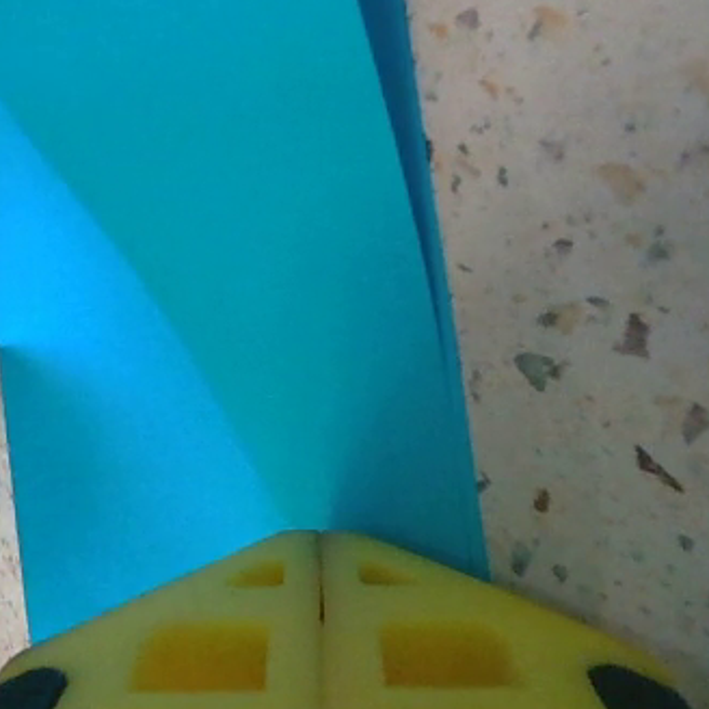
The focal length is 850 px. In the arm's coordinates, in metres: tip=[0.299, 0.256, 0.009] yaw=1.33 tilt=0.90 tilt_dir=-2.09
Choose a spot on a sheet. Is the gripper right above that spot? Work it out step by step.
Sheet: pixel (191, 232)
Spot straight below the gripper: (355, 560)
Offset right in the picture ~ -0.023 m
Offset up in the picture ~ 0.036 m
Picture right, in the arm's axes = (cos(yaw), sin(yaw)) = (cos(1.33), sin(1.33)) = (0.238, 0.971)
Picture up, in the arm's axes = (-sin(yaw), cos(yaw)) = (-0.971, 0.238)
Move = offset right * picture right + offset up * picture up = -0.023 * (0.238, 0.971) + 0.036 * (-0.971, 0.238) = (-0.040, -0.014) m
Goal = tip + move = (0.299, 0.256) + (-0.040, -0.014) = (0.259, 0.242) m
Length of the move = sqrt((-0.040)**2 + (-0.014)**2) = 0.042 m
Lined up (within 0.02 m)? 0.042 >= 0.02, so no
